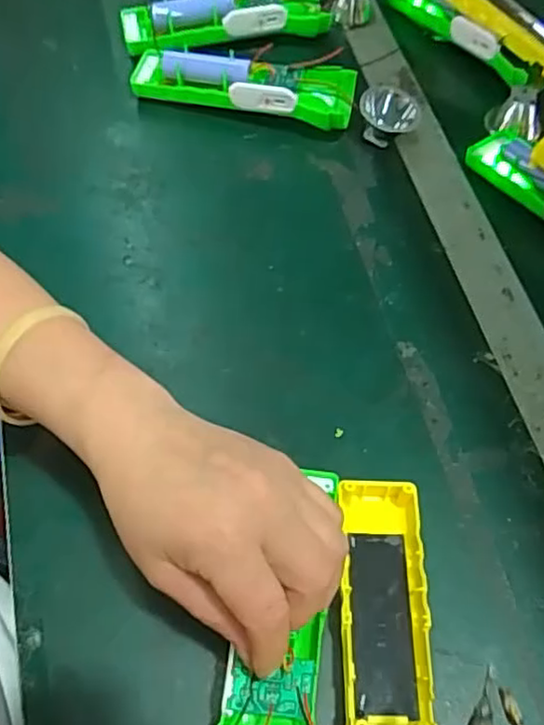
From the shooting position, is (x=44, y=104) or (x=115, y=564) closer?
(x=115, y=564)

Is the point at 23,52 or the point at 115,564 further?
the point at 23,52

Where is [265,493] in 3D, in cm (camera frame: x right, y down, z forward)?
(-0.3, 5.1, 24.5)

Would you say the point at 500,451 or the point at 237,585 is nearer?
the point at 237,585

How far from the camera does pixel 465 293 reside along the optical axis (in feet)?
1.433

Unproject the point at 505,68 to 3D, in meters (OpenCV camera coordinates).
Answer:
(0.186, -0.230, 0.542)

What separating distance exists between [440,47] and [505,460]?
15.99 inches

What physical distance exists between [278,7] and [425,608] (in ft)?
1.509

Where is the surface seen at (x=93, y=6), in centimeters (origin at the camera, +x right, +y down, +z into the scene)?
(-14.7, -29.1, 58.9)

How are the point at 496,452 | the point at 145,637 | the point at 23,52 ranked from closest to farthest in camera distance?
the point at 145,637 → the point at 496,452 → the point at 23,52

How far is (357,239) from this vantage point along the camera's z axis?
17.90 inches

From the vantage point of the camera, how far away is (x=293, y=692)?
0.270 metres

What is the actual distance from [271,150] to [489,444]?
272 mm

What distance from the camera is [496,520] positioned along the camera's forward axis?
34.5cm

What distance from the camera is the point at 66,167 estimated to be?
491 mm

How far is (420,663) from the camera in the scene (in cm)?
28.8

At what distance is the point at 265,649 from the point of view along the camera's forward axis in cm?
24.4

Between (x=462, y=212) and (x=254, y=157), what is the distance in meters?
0.156

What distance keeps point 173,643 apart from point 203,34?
0.460 metres

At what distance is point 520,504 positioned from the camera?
1.150 ft

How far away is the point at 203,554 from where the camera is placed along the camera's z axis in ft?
0.775

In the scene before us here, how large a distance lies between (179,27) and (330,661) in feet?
1.590

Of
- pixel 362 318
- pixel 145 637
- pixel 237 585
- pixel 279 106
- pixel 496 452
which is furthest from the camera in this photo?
pixel 279 106
